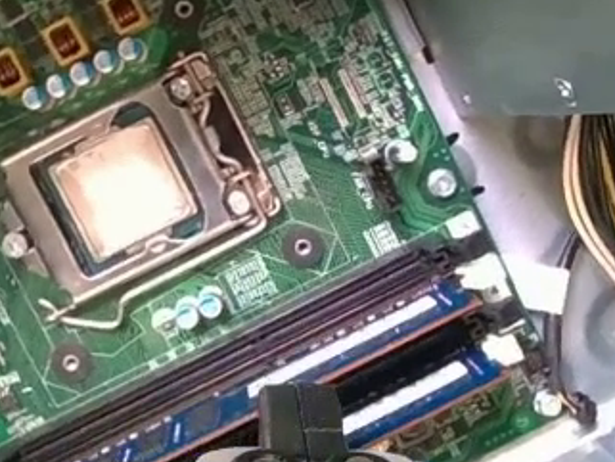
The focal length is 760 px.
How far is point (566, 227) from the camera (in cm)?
22.7
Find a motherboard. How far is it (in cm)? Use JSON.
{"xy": [45, 123], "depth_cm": 21.3}
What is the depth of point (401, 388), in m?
0.20
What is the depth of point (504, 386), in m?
0.22
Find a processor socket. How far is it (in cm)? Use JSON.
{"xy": [150, 186], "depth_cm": 21.0}
